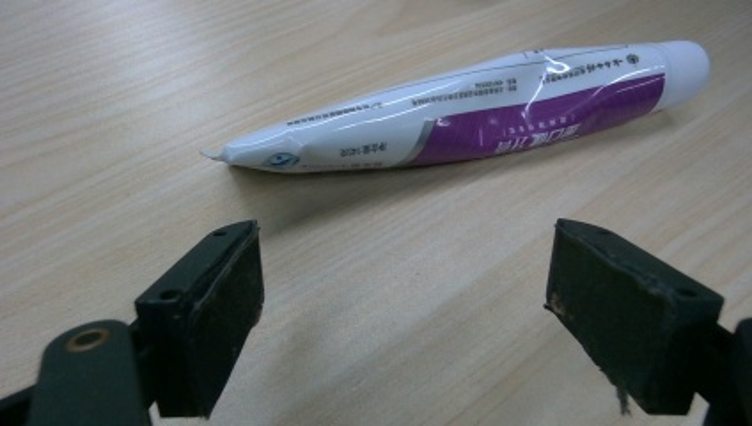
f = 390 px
I'm about to grab the tube. How wide is it, in mm? Spell it out.

thirty-three millimetres

Please report the distance between the lens and the tube. [mm] Spell it out.

one hundred forty-nine millimetres

